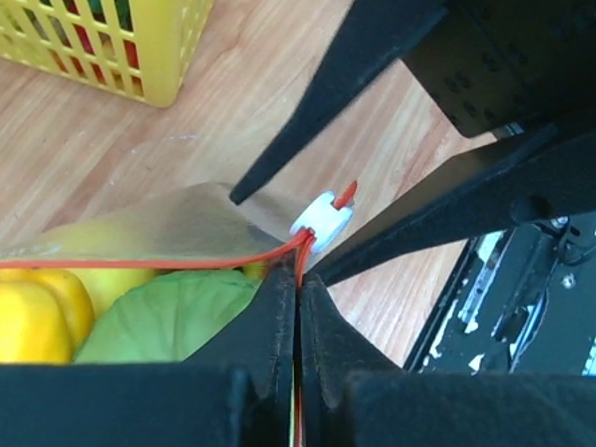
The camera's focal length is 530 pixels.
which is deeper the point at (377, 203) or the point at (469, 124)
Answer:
Farther: the point at (377, 203)
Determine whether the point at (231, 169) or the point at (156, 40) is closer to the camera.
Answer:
The point at (156, 40), it seems.
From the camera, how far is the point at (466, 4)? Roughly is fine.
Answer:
That's 0.13 meters.
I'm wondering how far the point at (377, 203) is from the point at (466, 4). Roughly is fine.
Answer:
Approximately 0.29 meters.
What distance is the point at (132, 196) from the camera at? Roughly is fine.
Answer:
It's about 0.39 meters away.
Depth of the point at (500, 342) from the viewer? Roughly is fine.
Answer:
It's about 0.41 meters away.
